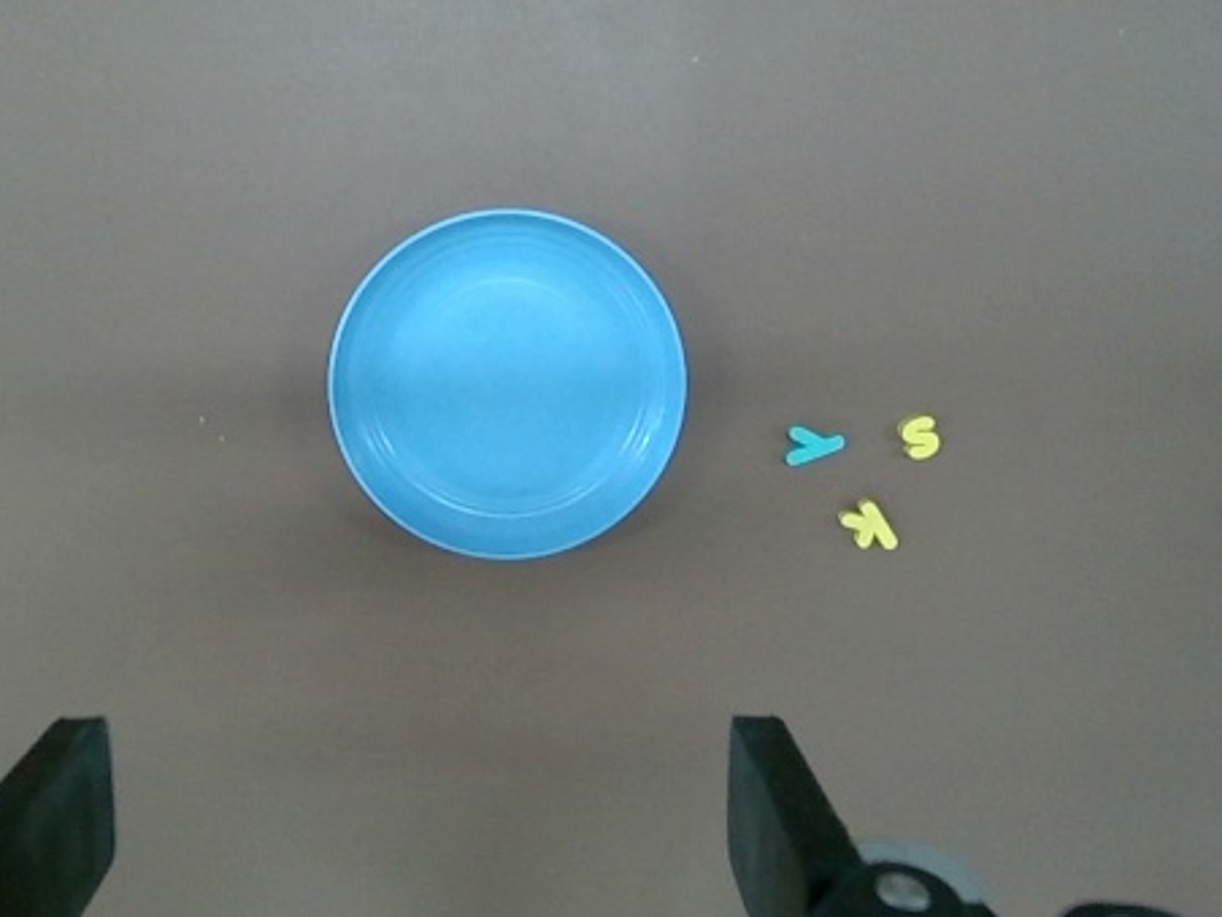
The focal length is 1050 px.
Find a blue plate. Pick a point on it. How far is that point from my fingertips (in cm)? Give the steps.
Where the fingertips would meet: pixel (423, 740), depth ~ 16.4 cm
Blue plate: pixel (512, 385), depth ~ 60.0 cm
Ahead = object depth - fingertip depth = 60.0 - 16.4 = 43.6 cm
Right of the fingertips ~ 2.3 cm
Down from the fingertips ~ -3.9 cm
Total distance = sqrt(ahead**2 + right**2 + down**2) = sqrt(43.6**2 + 2.3**2 + (-3.9)**2) = 43.8 cm
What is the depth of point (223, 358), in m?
0.603
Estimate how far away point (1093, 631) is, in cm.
62.8
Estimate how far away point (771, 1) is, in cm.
56.9
